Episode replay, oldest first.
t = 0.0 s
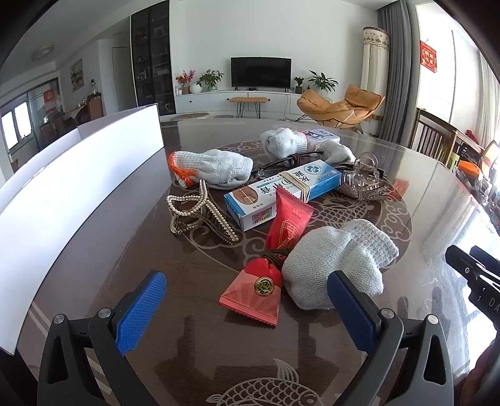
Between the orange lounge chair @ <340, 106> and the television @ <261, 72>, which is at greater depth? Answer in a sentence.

The television is further.

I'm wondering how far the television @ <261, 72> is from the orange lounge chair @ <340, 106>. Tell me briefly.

About 158 cm, straight-line.

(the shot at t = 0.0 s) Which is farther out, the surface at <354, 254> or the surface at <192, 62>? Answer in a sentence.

The surface at <192, 62>, it's more distant.

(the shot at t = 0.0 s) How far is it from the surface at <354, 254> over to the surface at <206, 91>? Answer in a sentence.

The distance is about 318 cm.

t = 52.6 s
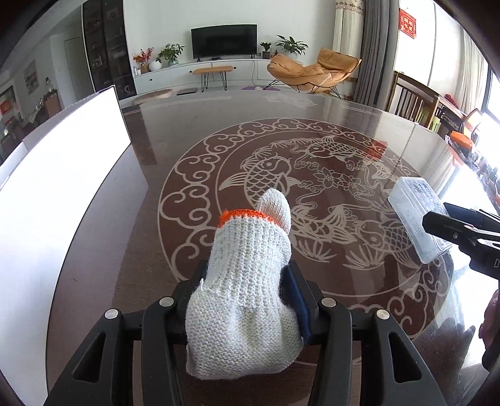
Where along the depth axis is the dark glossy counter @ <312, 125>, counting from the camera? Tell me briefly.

Close to 26 cm.

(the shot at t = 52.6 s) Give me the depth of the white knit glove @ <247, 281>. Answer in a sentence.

It's about 8 cm away.

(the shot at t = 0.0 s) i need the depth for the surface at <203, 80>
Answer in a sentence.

I'd say 241 cm.

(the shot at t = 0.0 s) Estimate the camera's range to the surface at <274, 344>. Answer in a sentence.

It's about 11 cm away.

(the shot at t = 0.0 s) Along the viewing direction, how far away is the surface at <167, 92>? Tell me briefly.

About 256 cm.

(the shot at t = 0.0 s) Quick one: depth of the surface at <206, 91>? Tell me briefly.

252 cm or so.

